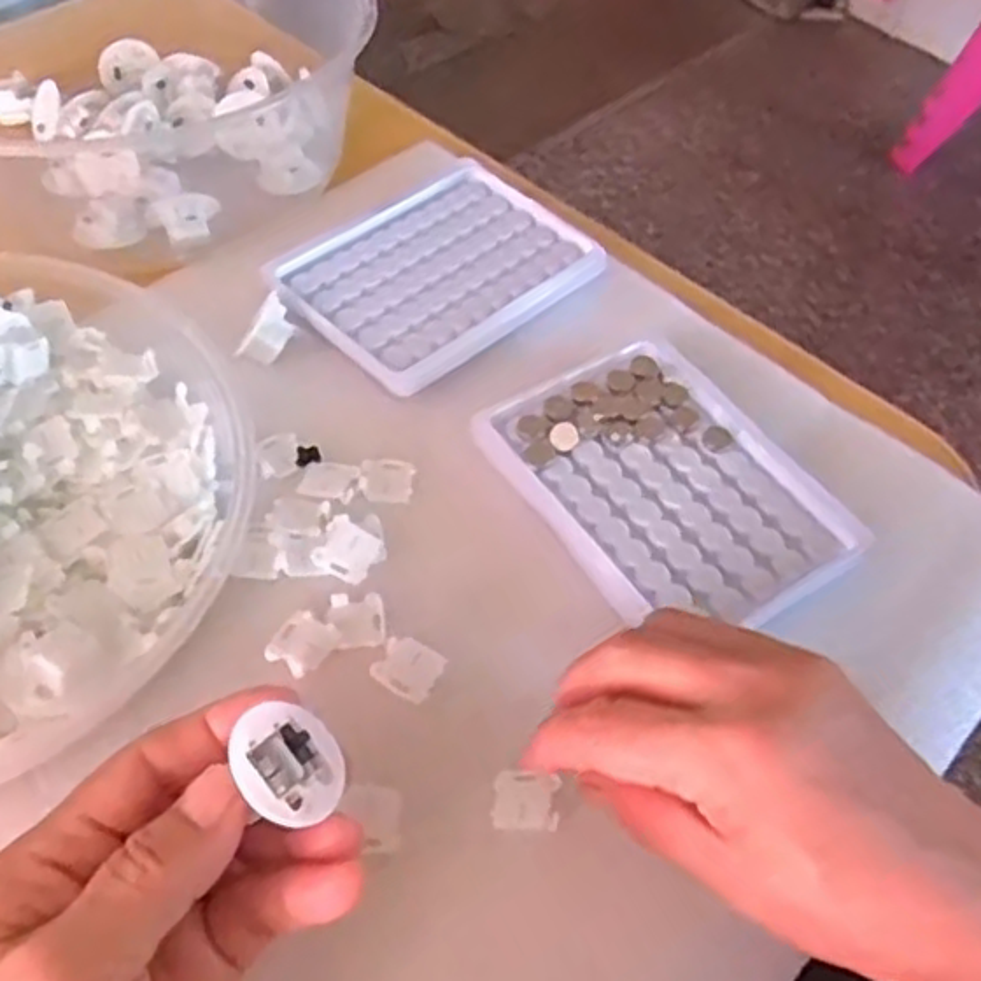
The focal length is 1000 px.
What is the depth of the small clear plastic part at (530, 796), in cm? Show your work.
Edge pixels: (490, 812), (558, 812)
Actual size ≈ 2.1 cm
Apparent size = 558 - 490 = 68 px
Distance = focal length × actual size / apparent size = 1000 × 2.1 / 68 = 30.9 cm
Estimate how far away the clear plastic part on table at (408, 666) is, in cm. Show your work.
Edge pixels: (383, 645), (438, 680)
Actual size ≈ 2.2 cm
Apparent size = √((438 - 383)² + (680 - 645)²) = 65 px
Distance = focal length × actual size / apparent size = 1000 × 2.2 / 65 = 33.8 cm
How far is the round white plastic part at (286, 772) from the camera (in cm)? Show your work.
Edge pixels: (286, 701), (286, 828)
Actual size ≈ 3.3 cm
Apparent size = 828 - 701 = 127 px
Distance = focal length × actual size / apparent size = 1000 × 3.3 / 127 = 26.0 cm
